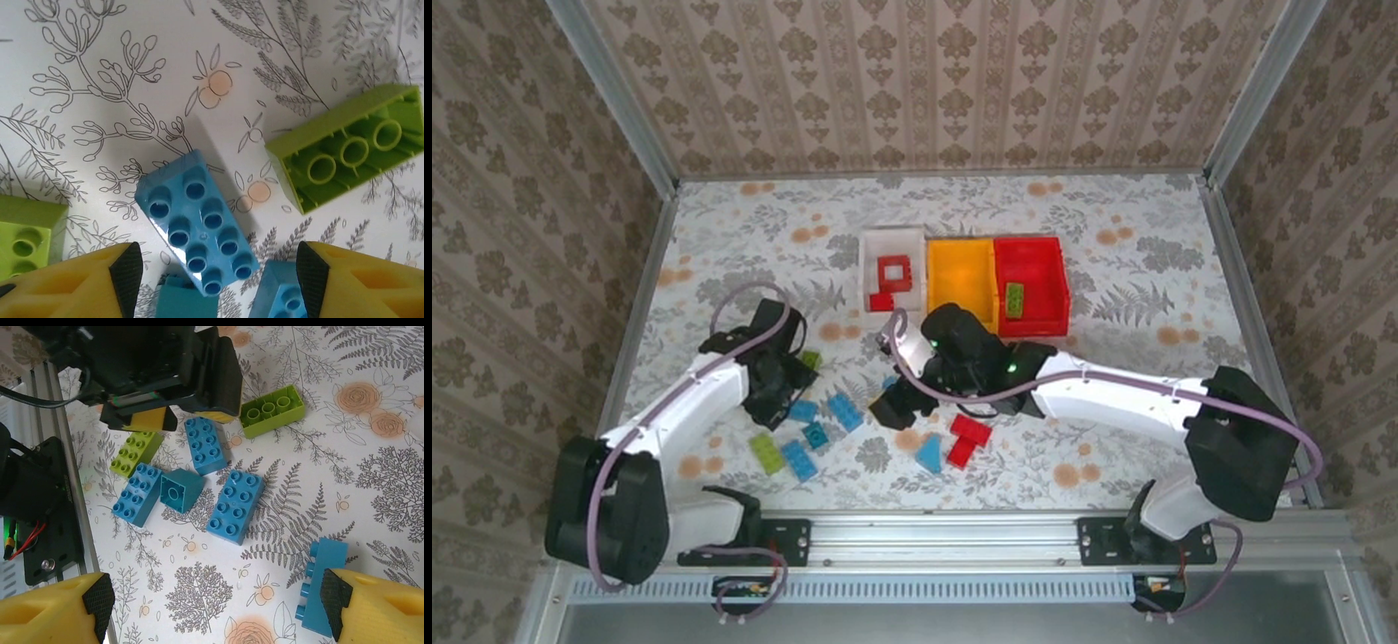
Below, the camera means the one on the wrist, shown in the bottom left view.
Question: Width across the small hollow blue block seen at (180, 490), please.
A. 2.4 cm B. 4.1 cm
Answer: B.

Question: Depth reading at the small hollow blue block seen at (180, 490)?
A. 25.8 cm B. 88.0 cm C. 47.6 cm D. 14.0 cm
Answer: A.

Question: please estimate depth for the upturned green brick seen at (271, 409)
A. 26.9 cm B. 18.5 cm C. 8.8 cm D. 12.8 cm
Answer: A.

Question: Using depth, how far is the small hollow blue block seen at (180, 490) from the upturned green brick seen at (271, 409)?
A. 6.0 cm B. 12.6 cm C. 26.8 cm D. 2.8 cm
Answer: B.

